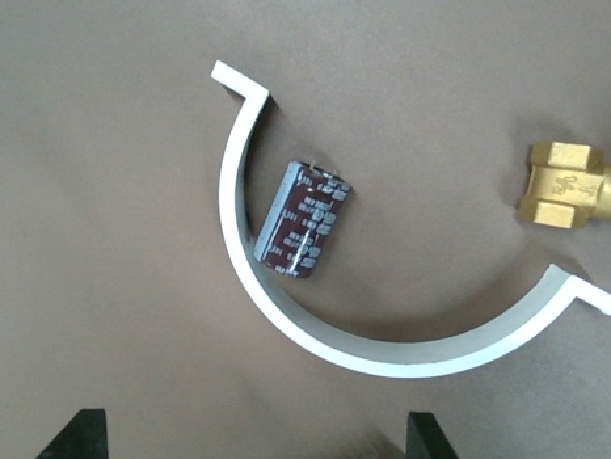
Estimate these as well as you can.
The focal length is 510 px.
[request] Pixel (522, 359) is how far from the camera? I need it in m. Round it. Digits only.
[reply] 0.25
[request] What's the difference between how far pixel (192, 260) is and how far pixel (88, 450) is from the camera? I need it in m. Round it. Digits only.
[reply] 0.12
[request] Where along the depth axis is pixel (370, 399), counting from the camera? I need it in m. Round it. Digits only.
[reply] 0.26
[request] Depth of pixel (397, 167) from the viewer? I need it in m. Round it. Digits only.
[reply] 0.24
